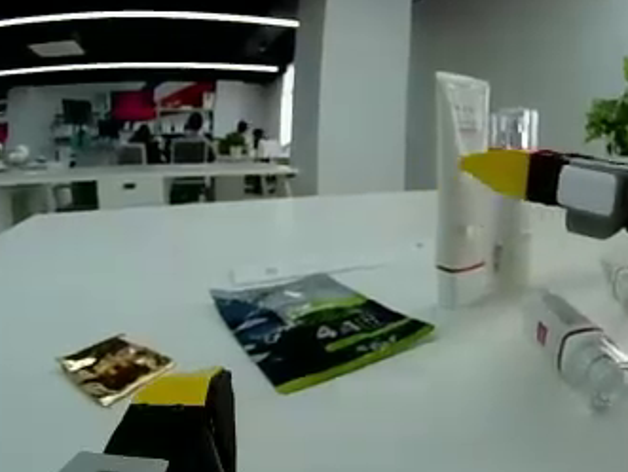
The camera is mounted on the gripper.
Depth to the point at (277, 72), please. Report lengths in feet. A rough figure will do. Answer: 16 feet.
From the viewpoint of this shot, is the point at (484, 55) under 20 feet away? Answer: Yes.
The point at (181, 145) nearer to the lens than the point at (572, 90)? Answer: No.
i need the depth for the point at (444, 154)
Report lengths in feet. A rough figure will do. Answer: 1 foot.
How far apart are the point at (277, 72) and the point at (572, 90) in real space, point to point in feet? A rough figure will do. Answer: 12 feet.
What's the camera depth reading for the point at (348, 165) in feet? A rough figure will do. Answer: 8 feet.
